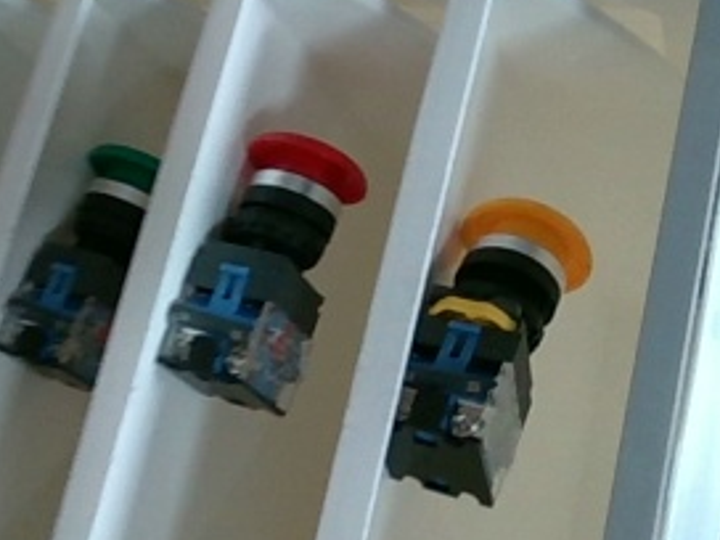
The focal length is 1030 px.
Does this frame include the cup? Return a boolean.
false

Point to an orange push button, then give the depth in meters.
(522, 419), 0.276 metres

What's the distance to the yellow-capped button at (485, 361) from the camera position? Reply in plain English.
0.259 metres, roughly.

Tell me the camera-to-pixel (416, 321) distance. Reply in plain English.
The camera is 0.266 metres from pixel (416, 321).

